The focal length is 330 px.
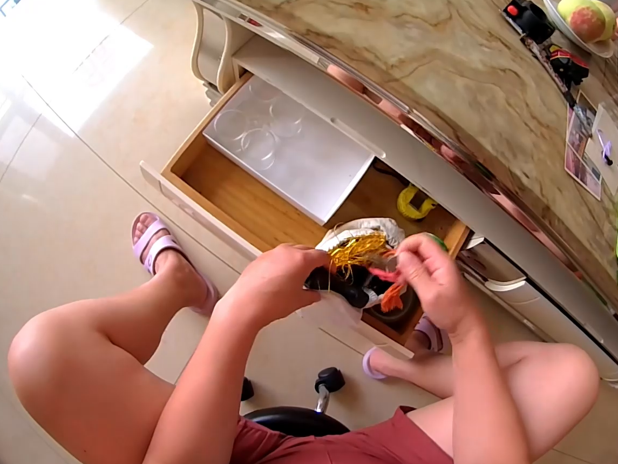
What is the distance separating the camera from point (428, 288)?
33.3 cm

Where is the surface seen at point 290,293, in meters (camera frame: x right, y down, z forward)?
(-0.020, 0.064, 0.345)

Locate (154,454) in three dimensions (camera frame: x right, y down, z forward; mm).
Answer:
(-163, 220, 253)

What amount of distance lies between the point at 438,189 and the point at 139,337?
515mm

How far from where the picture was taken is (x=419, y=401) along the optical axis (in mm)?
655

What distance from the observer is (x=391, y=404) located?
0.669 m

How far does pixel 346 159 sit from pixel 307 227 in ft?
0.493

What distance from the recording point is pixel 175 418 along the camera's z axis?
266 mm

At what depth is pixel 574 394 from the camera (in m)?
0.281

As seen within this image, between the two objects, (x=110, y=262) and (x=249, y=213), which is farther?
(x=110, y=262)

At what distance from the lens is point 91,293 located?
26.21 inches

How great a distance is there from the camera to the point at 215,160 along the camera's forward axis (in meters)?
0.582

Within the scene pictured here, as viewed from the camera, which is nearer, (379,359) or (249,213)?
(249,213)

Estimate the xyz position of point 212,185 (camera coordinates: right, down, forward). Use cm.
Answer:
(-17.5, -8.2, 57.9)

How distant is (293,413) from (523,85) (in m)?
0.620

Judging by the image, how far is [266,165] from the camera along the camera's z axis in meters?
0.577

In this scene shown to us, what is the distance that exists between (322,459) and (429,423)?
6.79 inches

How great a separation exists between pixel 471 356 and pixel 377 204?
345mm

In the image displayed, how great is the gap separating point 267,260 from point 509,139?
29.4 cm

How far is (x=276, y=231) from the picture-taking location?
56.9cm
